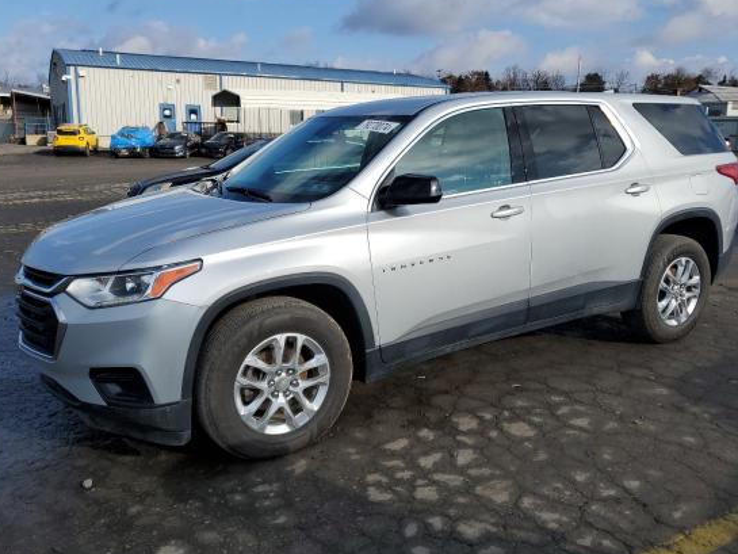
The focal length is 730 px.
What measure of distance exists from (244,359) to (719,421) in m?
2.66

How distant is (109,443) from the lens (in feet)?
13.1

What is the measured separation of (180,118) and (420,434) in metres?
49.5

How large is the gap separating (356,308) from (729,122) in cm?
2972

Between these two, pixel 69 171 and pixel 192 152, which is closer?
pixel 69 171

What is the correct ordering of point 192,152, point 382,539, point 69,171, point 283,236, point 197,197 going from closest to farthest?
point 382,539 < point 283,236 < point 197,197 < point 69,171 < point 192,152

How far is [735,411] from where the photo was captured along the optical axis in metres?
4.24

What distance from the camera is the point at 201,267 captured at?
132 inches

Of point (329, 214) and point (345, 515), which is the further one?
point (329, 214)

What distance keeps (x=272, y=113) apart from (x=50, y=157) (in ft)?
44.8

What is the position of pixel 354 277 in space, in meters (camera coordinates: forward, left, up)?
(3.75, 0.08, 0.00)

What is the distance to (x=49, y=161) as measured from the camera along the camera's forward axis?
125 ft

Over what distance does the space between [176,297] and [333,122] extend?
1934 millimetres

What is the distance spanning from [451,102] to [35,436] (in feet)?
10.0

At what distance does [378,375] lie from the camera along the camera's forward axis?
13.1 feet

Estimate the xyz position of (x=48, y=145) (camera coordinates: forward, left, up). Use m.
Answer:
(51.46, 22.44, 9.18)

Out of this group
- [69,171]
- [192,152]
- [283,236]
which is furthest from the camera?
[192,152]

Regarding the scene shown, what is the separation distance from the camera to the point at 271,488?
3.44 m

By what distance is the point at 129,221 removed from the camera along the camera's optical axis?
12.7ft

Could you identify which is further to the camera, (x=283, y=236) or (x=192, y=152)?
(x=192, y=152)

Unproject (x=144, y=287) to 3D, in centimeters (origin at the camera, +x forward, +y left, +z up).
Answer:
(330, 101, -5)

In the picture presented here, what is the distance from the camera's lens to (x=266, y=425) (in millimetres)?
3657

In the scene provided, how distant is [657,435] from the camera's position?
3929 millimetres
